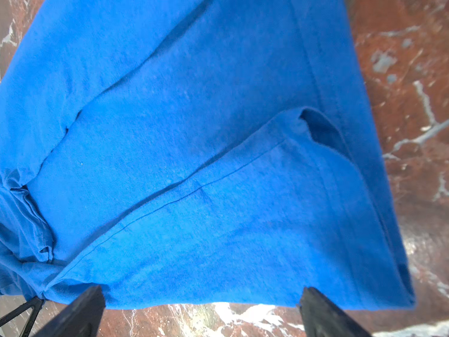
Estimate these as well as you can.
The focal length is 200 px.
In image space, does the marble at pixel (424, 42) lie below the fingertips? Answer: No.
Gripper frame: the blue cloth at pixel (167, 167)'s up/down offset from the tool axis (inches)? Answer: In the end effector frame, the vertical misalignment between the approach axis and the blue cloth is 1.0 inches up.
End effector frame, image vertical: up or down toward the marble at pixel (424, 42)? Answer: To face the marble at pixel (424, 42) head-on, the arm should shift in its camera frame up.
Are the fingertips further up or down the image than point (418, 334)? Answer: The fingertips are further up in the image.
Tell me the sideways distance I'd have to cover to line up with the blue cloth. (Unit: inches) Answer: The arm's lateral step to align the jaws with the blue cloth is 0.9 inches left.
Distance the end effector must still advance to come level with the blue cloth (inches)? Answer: Only counting the approach direction, the blue cloth is forward of the fingertip plane by 3.4 inches.
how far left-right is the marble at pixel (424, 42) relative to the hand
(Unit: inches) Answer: Laterally, the marble at pixel (424, 42) lies away from the gripper tips by 3.9 inches right.
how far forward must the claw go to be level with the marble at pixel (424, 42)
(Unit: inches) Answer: The forward distance from the fingertips along the approach axis to the marble at pixel (424, 42) is 1.6 inches.
